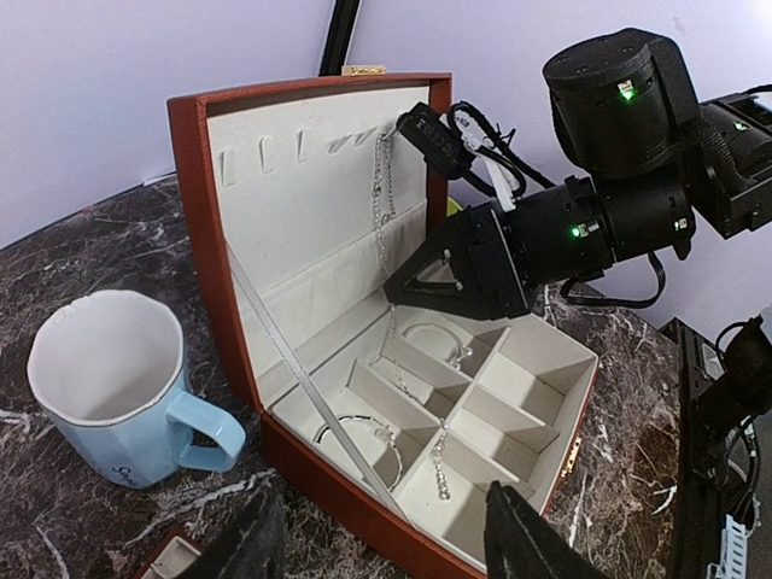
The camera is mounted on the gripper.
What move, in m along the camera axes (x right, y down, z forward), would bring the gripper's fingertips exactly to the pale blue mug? (-0.162, -0.012, 0.118)
